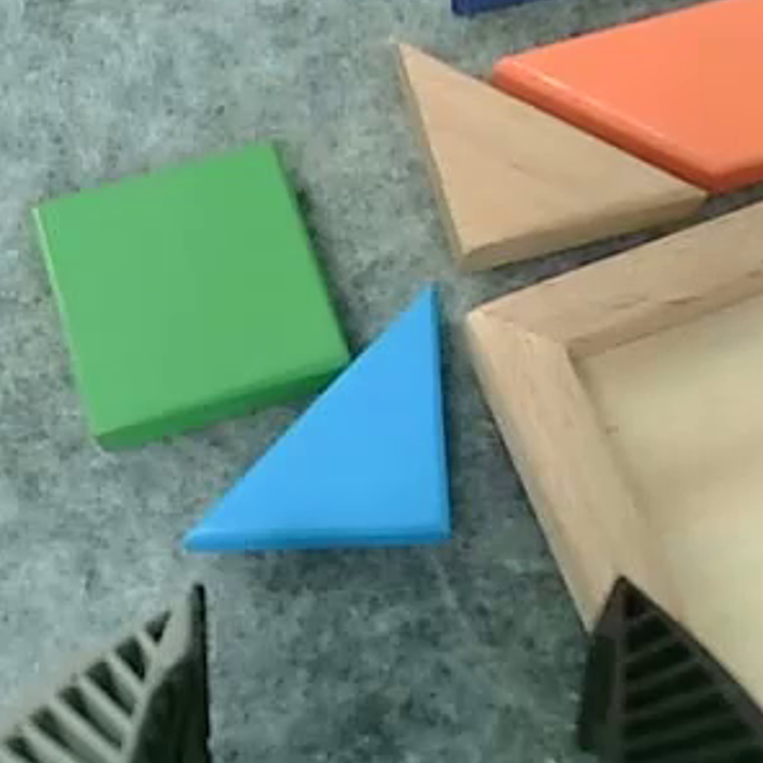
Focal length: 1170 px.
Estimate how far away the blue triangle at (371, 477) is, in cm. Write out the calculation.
Actual span ~ 2.1 cm
Endpoints: (304, 413), (436, 539)
Apparent span = sqrt((436 - 304)**2 + (539 - 413)**2) = 182 px
Depth = focal length * actual span / apparent span = 1170 * 2.1 / 182 = 13.5 cm
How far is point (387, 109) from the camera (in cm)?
15.6
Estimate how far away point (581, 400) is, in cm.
14.3
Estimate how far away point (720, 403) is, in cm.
14.9
